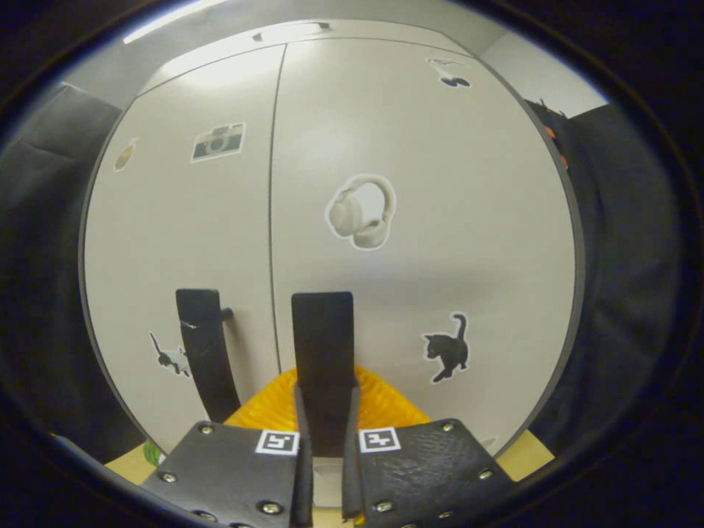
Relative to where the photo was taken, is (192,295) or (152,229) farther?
(152,229)

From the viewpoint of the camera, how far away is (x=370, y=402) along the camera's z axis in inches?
3.80

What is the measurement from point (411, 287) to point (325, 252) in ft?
0.20

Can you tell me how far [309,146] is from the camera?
15.4 cm

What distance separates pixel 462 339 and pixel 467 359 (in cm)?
2.2

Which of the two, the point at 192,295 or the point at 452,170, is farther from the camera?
the point at 452,170

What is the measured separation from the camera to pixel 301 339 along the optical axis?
0.375 ft

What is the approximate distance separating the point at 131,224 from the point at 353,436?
0.26m

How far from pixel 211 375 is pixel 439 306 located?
158mm

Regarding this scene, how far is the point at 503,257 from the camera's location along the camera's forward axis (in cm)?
14.9

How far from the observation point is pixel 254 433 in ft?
0.19

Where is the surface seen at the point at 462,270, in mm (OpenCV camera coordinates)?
(76, 5, 150)

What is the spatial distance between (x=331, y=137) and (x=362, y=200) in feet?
0.21

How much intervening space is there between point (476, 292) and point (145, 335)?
291 mm

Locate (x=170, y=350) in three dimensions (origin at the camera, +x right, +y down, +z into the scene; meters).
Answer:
(-0.162, 0.090, 0.152)

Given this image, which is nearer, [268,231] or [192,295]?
[192,295]

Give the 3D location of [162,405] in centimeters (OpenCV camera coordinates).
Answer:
(-20.9, 18.5, 15.3)

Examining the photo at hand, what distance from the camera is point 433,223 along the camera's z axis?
0.495ft

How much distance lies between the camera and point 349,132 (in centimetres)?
15.3

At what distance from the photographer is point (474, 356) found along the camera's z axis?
0.15m

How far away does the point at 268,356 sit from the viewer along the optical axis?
0.15 m
